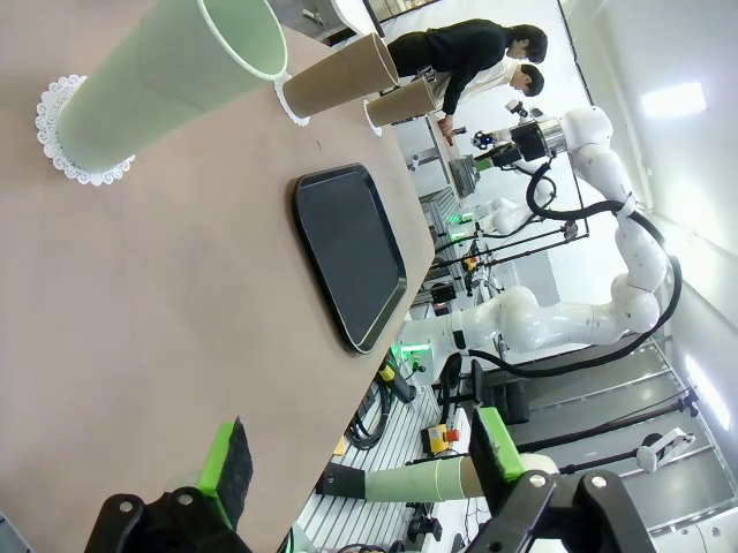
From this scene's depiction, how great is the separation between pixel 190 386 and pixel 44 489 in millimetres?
147

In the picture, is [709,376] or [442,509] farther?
[709,376]

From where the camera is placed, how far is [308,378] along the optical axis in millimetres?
460

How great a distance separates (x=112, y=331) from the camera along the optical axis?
24.3 centimetres

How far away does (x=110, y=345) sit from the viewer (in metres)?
0.239

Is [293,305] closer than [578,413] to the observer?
Yes

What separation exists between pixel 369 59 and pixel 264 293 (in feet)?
1.241

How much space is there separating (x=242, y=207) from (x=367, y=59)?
12.04 inches

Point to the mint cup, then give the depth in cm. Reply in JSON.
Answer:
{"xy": [172, 74], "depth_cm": 18.3}

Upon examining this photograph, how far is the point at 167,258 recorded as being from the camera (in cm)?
31.3

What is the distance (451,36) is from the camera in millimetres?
1835

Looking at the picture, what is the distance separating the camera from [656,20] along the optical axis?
2.317 metres

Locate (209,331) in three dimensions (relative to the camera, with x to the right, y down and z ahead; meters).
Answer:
(-0.128, 0.038, 0.335)

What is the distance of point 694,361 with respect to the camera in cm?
330.4

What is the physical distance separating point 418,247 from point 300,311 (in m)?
0.765

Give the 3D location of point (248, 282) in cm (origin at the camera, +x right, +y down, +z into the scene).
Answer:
(-11.4, -0.3, 40.8)

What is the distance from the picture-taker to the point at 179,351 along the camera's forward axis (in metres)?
0.297

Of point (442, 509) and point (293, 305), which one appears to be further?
point (442, 509)
